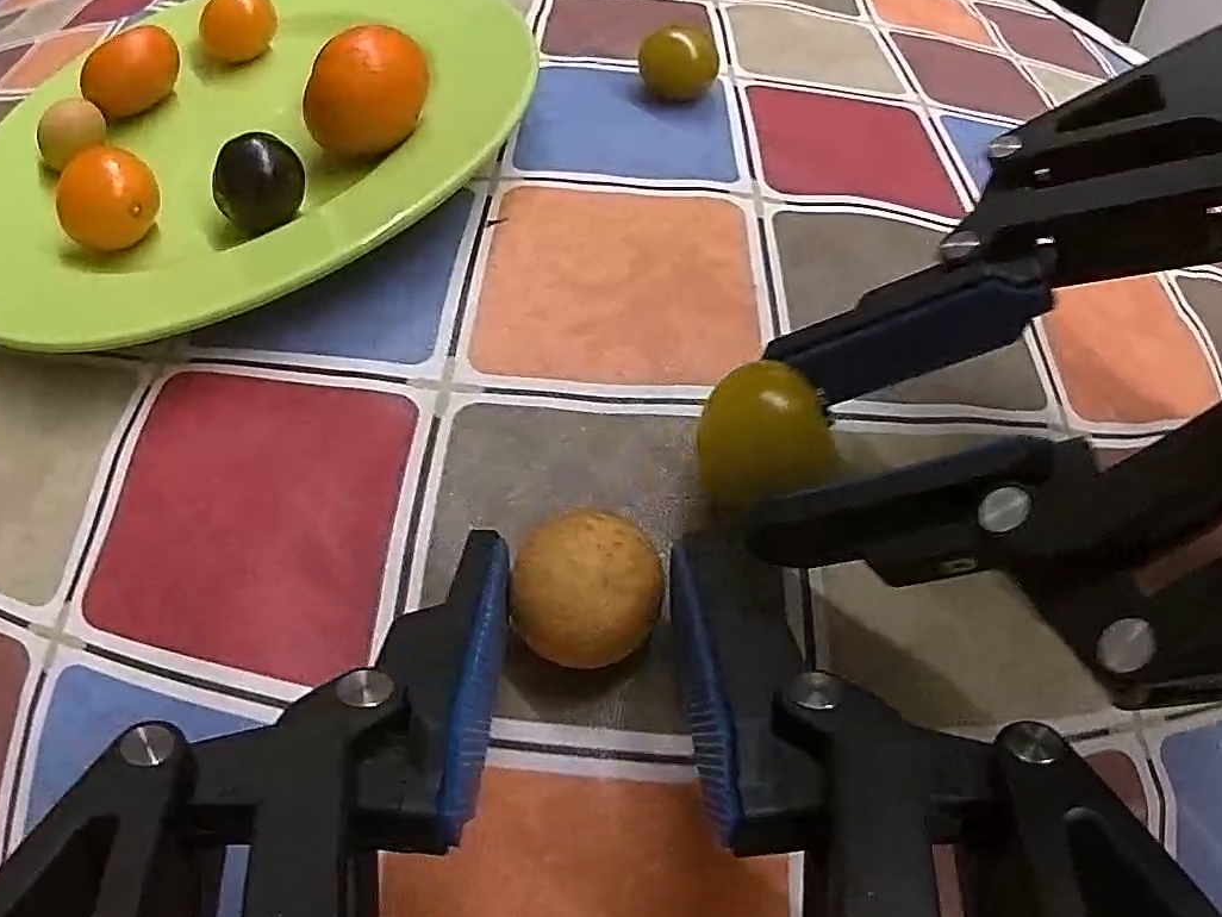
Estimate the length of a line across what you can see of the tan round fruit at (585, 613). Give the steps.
Physical size: about 2.8 cm
Endpoints: (579, 672), (596, 508)
Size in pixels = sqrt((596 - 579)^2 + (672 - 508)^2) = 165 px
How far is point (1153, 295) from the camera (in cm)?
19.1
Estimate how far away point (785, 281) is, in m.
0.187
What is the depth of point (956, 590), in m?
0.133
